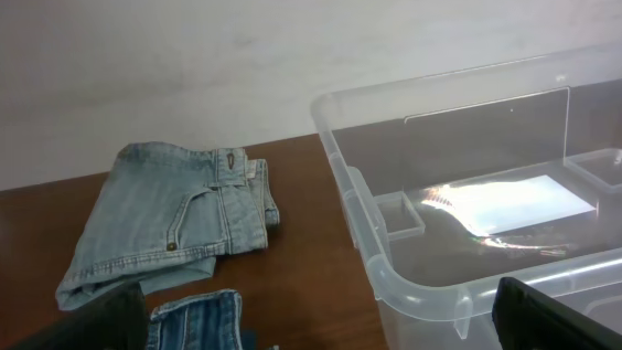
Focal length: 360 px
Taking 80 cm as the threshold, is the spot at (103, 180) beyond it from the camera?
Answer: Nope.
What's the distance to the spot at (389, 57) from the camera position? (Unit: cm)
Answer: 59.2
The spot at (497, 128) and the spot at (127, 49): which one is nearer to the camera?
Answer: spot at (497, 128)
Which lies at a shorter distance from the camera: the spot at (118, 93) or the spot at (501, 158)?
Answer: spot at (501, 158)
